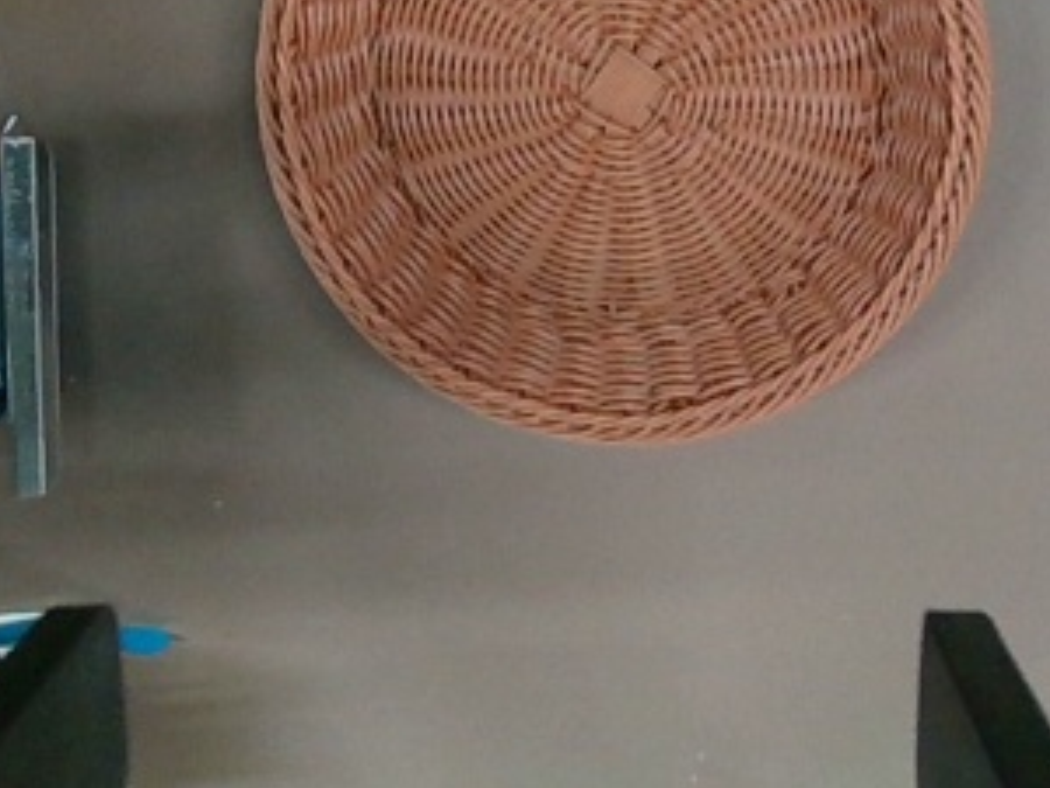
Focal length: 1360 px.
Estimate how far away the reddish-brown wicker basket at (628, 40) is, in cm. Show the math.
Real size ≈ 28.9 cm
Edges: (260, 82), (988, 82)
Size in pixels = 988 - 260 = 728 px
Distance from the camera = focal length × real size / size in pixels = 1360 × 28.9 / 728 = 54.0 cm
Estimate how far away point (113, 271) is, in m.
0.635
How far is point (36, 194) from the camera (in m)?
0.538
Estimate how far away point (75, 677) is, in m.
0.136
